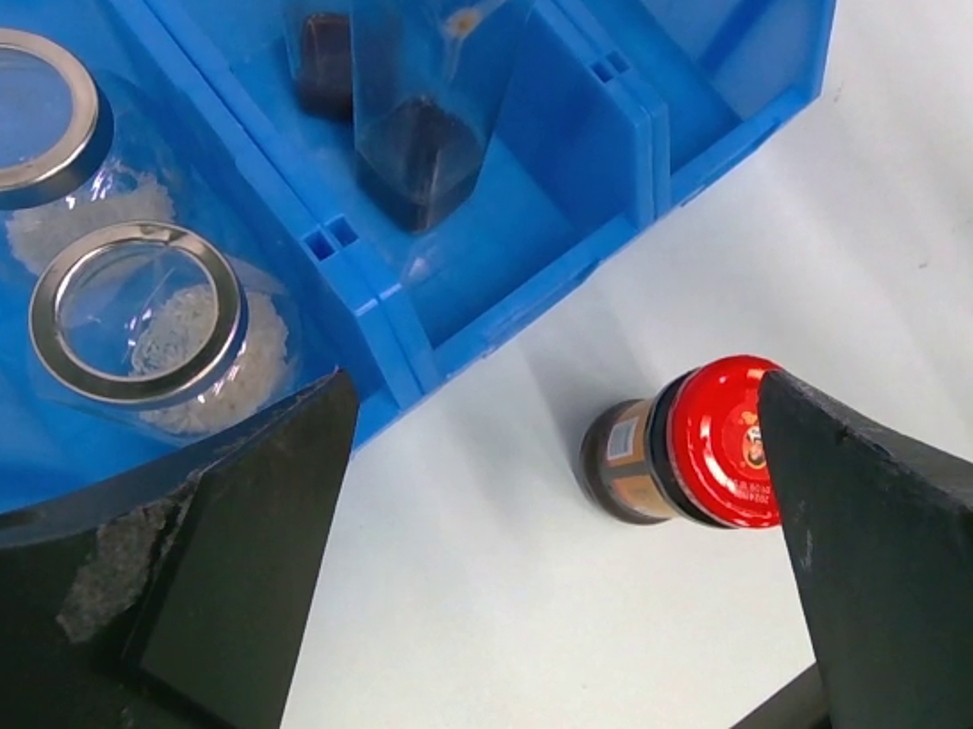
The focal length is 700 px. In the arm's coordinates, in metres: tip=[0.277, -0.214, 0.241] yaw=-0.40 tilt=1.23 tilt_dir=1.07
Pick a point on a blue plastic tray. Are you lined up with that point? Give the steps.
Blue plastic tray: pixel (672, 50)
Spot straight below the gripper: (444, 482)
Offset right in the picture ≈ 0.140 m
Offset up in the picture ≈ 0.290 m
Picture right, in the arm's axes = (cos(yaw), sin(yaw)) = (cos(-0.40), sin(-0.40)) = (0.921, -0.389)
Picture up, in the arm's axes = (-sin(yaw), cos(yaw)) = (0.389, 0.921)
Move = offset right * picture right + offset up * picture up = 0.140 * (0.921, -0.389) + 0.290 * (0.389, 0.921) = (0.242, 0.213) m
New position = tip + move = (0.277, -0.214) + (0.242, 0.213) = (0.519, -0.001) m
Distance to move = sqrt(0.242^2 + 0.213^2) = 0.322 m
Lined up (within 0.02 m)? 0.322 >= 0.02, so no
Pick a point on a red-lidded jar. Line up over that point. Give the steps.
Red-lidded jar: pixel (681, 453)
Spot straight below the gripper: (444, 482)
Offset right in the picture ≈ 0.074 m
Offset up in the picture ≈ 0.001 m
Picture right, in the arm's axes = (cos(yaw), sin(yaw)) = (cos(-0.40), sin(-0.40)) = (0.921, -0.389)
Picture up, in the arm's axes = (-sin(yaw), cos(yaw)) = (0.389, 0.921)
Move = offset right * picture right + offset up * picture up = 0.074 * (0.921, -0.389) + 0.001 * (0.389, 0.921) = (0.069, -0.028) m
New position = tip + move = (0.277, -0.214) + (0.069, -0.028) = (0.346, -0.242) m
Distance to move = sqrt(0.069^2 + (-0.028)^2) = 0.074 m
Lined up before moving (within 0.02 m)? 0.074 >= 0.02, so no
